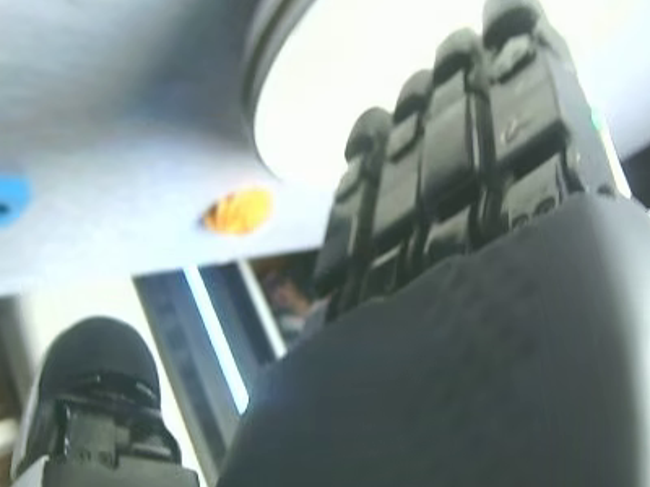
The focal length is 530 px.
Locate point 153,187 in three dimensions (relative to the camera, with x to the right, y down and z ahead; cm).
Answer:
(-8.5, -2.8, 27.3)

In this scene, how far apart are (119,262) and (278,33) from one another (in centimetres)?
22.6

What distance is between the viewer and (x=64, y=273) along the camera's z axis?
31.7cm

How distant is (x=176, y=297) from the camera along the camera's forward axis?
2.060ft

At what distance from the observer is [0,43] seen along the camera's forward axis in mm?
158

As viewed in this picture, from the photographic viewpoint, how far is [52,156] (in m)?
0.217

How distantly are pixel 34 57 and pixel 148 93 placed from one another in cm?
4.4

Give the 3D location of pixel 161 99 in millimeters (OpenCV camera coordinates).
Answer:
(-64, -57, 213)

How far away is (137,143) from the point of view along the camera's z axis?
23.4cm

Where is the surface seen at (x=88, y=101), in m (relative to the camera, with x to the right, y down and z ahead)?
(-0.084, -0.051, 0.197)

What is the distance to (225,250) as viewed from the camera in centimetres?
39.9

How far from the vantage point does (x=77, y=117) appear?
0.202 m

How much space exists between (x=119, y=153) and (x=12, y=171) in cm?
4.0

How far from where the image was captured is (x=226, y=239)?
1.255 feet

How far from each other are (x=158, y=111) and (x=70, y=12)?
0.204 ft

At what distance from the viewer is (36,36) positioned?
162 mm

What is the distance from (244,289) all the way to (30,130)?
0.487 metres
